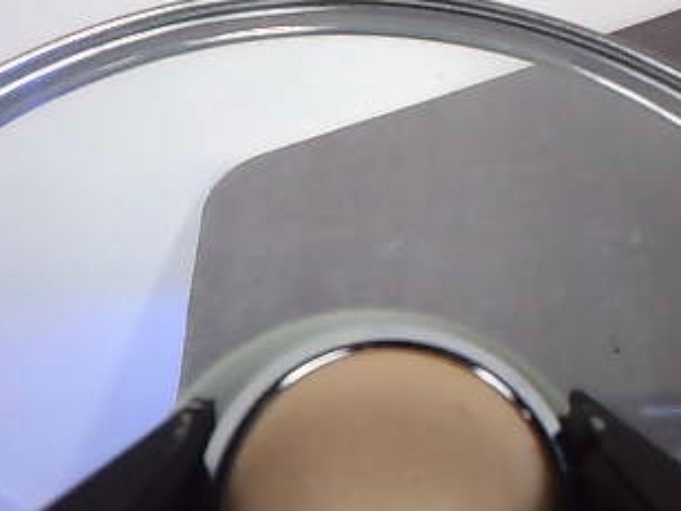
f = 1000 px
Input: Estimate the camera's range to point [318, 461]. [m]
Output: 0.109
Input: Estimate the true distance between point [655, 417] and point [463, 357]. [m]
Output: 0.087
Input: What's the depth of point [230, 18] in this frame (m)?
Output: 0.185
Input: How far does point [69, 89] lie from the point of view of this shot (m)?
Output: 0.180
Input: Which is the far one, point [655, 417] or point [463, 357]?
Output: point [655, 417]
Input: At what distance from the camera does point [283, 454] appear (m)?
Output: 0.110
